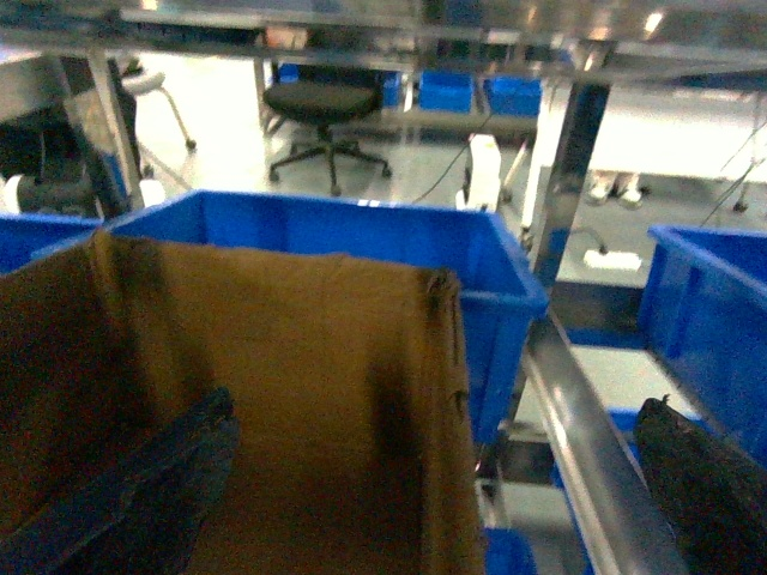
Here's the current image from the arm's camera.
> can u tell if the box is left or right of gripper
The side of the gripper that the box is on is the left.
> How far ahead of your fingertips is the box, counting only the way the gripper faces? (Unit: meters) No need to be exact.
Ignoring sideways offset, the box is ahead of the fingertips along the gripper's axis by 0.25 m.
